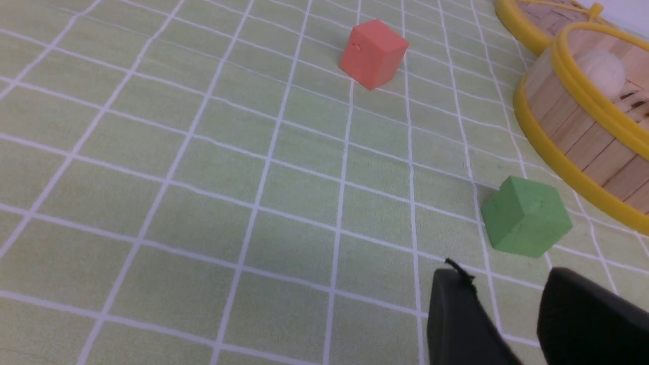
<question>Which lies at a shorter distance from the camera: the surface at (436, 119) or the surface at (319, 166)? Answer in a sentence.</question>
<answer>The surface at (319, 166) is the nearer one.</answer>
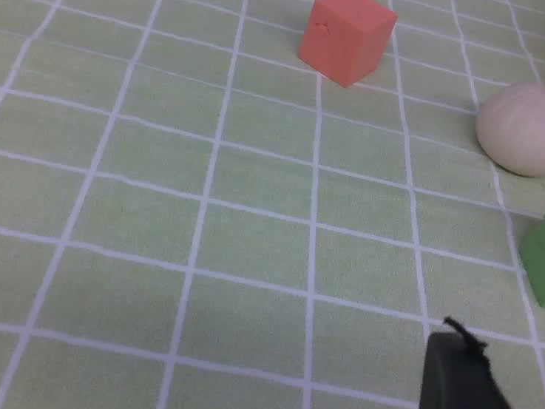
<question>Which lies at a shorter distance from the camera: the surface at (483, 157) or the surface at (190, 247)? Answer in a sentence.</question>
<answer>The surface at (190, 247) is the nearer one.</answer>
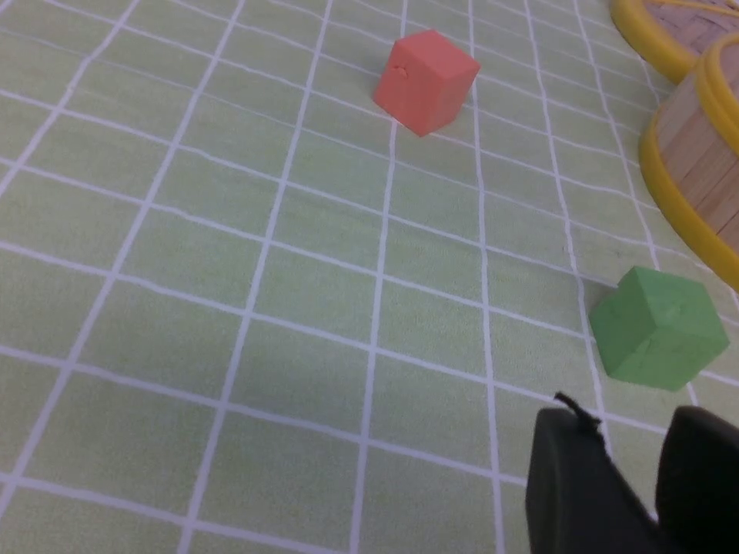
<question>Which lies at a shorter distance from the camera: the surface at (392, 475) or the surface at (30, 125)? Answer in a sentence.</question>
<answer>The surface at (392, 475) is the nearer one.</answer>
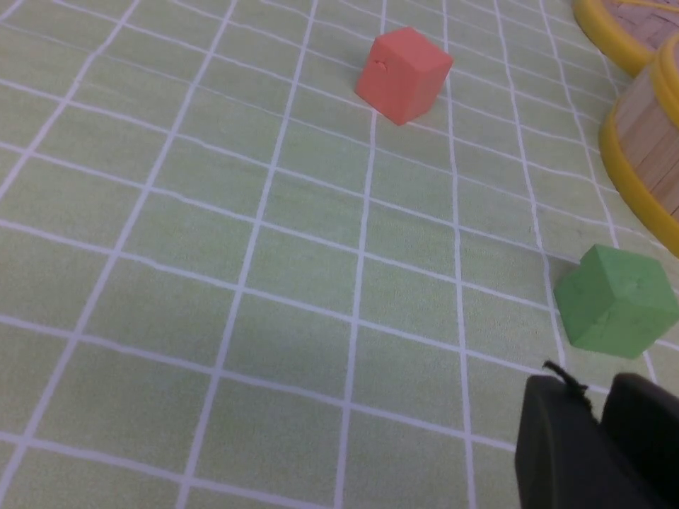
<question>Which lies at a shorter distance from the camera: the surface at (153, 363) or the surface at (167, 201)? Answer in a sentence.</question>
<answer>The surface at (153, 363) is the nearer one.</answer>
